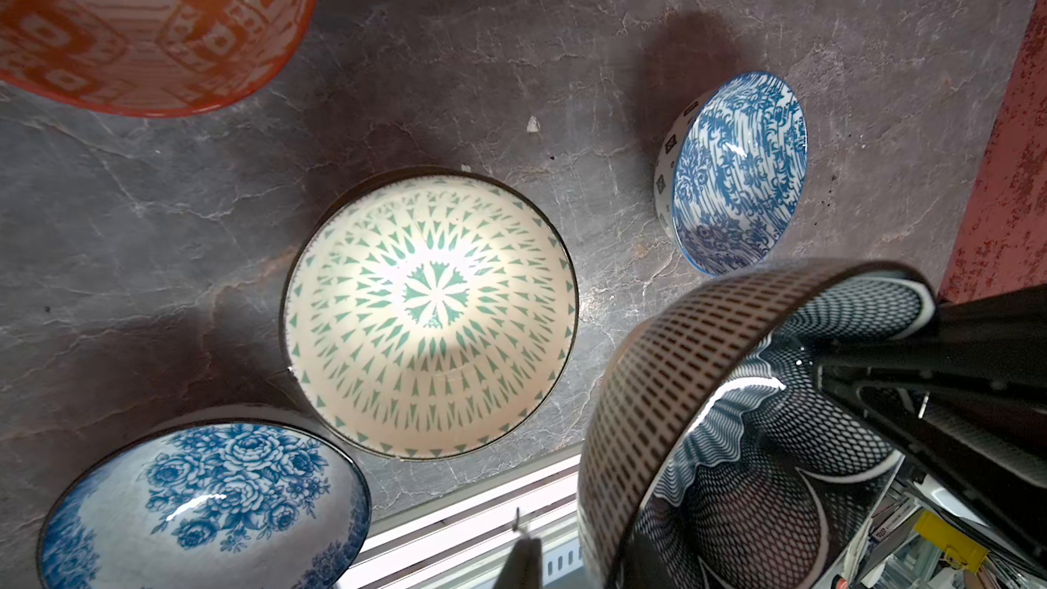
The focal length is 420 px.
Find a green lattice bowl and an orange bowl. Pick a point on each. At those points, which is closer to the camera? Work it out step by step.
Green lattice bowl: pixel (432, 308), depth ≈ 21.6 cm
Orange bowl: pixel (150, 33), depth ≈ 15.8 cm
Depths: 15.8 < 21.6
Answer: orange bowl
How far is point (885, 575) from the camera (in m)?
0.898
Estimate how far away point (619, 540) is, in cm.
7.8
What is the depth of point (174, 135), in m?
0.181
